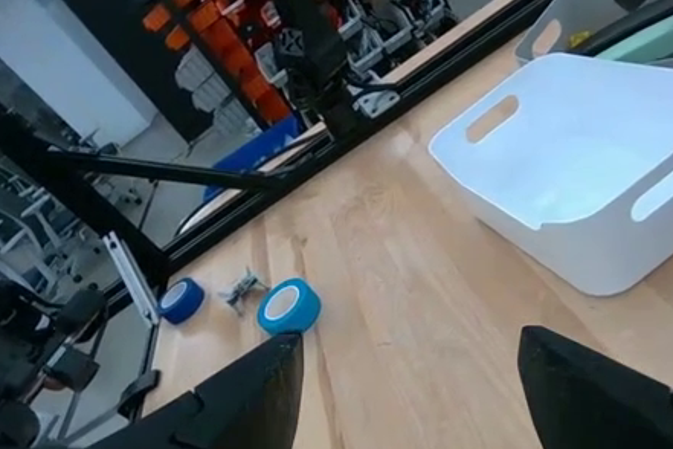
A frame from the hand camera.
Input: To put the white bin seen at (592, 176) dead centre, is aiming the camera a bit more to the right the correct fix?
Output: Yes.
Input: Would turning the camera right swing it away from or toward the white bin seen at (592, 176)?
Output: Toward.
